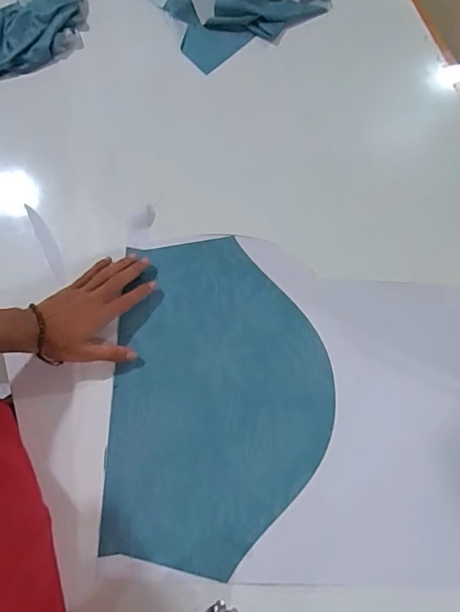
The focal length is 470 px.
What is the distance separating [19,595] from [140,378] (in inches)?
10.30

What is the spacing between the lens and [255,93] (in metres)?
0.781

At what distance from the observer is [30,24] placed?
2.335 ft

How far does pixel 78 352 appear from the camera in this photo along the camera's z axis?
1.926 feet

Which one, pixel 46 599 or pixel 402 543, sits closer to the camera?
pixel 46 599

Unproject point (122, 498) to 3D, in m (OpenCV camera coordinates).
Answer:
(-0.130, 0.232, 0.585)

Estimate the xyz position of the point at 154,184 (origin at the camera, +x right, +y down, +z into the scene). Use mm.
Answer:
(-150, -241, 922)

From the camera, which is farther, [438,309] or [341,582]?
[438,309]

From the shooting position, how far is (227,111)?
31.62 inches

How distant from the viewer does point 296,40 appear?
769 millimetres

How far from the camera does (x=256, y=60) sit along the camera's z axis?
0.751m

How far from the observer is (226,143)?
839 millimetres

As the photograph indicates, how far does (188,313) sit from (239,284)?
3.17 inches

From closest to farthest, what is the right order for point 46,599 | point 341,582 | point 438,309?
point 46,599
point 341,582
point 438,309

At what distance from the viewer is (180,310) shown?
64.5 centimetres

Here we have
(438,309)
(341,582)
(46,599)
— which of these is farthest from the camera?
(438,309)

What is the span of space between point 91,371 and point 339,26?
131.3cm

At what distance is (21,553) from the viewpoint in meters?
0.438

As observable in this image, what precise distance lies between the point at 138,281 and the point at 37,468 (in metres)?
0.257

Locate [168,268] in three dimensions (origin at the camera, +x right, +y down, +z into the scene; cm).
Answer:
(-8.6, -5.2, 65.2)

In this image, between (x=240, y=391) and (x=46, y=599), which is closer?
(x=46, y=599)

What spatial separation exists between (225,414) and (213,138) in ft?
1.635

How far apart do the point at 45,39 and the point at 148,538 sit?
0.727 m
